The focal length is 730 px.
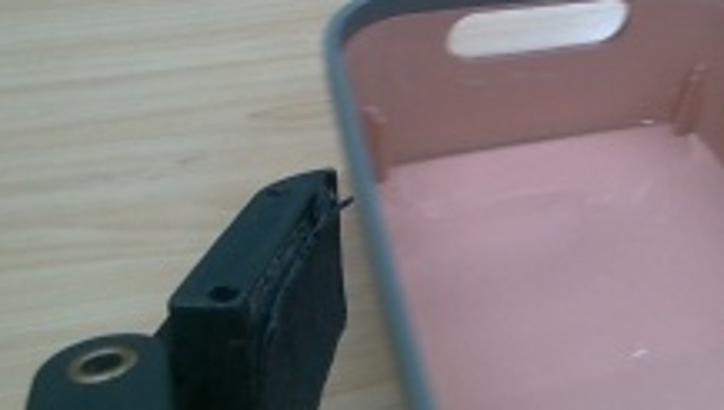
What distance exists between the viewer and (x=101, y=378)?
6.8cm

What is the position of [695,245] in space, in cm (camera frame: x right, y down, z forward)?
(14.6, 1.8, 30.1)

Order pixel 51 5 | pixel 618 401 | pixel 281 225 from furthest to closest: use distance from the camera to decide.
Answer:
pixel 51 5
pixel 618 401
pixel 281 225

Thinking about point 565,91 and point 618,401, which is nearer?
point 618,401

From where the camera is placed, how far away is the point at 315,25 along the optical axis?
1.402ft

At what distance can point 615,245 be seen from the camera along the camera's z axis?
30.4 centimetres

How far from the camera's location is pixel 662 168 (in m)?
0.333

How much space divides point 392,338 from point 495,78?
0.561 ft

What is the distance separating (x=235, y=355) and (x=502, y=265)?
239 millimetres

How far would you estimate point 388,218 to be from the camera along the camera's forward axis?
0.319 metres

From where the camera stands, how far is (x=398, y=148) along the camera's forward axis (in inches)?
13.12

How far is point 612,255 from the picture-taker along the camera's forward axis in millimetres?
300

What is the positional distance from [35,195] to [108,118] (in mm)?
54

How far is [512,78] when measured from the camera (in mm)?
322

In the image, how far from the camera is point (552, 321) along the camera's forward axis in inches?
11.03

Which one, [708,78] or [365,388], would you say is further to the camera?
[708,78]

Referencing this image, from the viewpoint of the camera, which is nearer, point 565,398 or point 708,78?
point 565,398

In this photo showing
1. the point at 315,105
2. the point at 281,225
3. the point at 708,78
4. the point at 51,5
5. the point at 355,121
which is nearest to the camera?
the point at 281,225

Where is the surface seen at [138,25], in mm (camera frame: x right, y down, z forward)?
(-125, -103, 430)

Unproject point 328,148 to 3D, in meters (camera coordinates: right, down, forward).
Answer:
(-0.015, -0.028, 0.356)

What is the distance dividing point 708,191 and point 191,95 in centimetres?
26.2

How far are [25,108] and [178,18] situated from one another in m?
0.099

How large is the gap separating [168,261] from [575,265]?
16.9 centimetres
